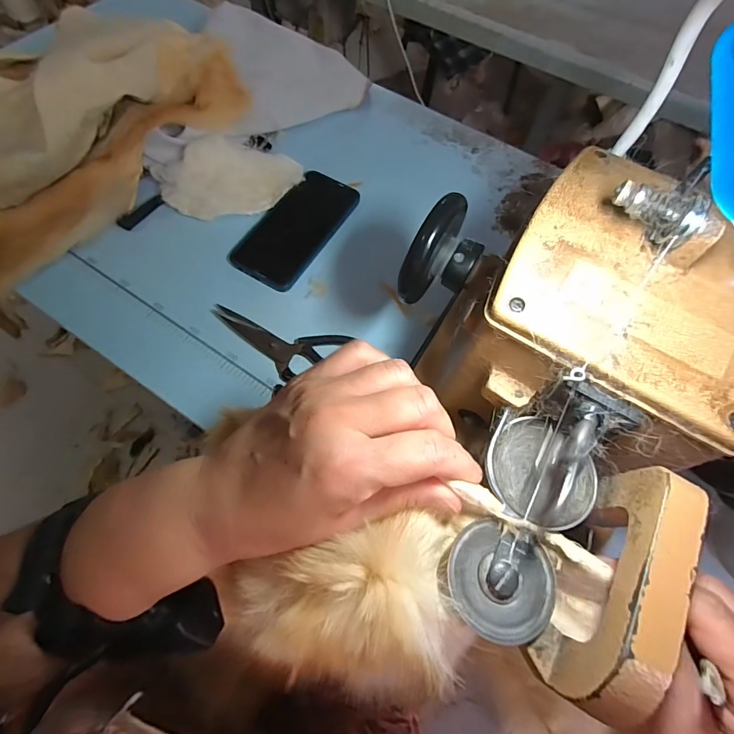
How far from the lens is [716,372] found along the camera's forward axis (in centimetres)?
19.3

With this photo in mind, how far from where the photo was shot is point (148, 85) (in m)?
0.421

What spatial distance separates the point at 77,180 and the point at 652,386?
0.572 metres

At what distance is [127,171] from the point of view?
0.468m

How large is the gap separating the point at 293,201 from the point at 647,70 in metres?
0.605

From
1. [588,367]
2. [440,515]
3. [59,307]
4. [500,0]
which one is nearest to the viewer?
[588,367]

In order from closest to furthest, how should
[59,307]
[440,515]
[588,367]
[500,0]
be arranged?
1. [588,367]
2. [440,515]
3. [59,307]
4. [500,0]

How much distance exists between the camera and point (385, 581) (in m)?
0.210

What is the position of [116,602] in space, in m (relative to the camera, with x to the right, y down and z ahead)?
(-0.128, 0.118, 0.231)

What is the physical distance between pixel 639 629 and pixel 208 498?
0.629 feet

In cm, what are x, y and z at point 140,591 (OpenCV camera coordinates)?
(-11.7, 11.4, 23.4)

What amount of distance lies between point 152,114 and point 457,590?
554 millimetres

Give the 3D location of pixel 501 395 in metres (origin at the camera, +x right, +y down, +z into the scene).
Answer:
(0.076, 0.015, 0.239)

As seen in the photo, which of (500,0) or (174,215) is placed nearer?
(174,215)

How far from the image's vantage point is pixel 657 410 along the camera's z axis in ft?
0.648

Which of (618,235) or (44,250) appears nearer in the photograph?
(618,235)

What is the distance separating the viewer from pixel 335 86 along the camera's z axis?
21.80 inches

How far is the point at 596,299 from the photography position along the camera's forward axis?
203 mm

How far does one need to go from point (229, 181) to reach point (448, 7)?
0.537m

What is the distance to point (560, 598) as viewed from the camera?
0.239 metres

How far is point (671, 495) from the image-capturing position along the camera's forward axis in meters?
0.189

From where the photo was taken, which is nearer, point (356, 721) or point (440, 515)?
point (440, 515)

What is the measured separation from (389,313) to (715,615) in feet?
1.084
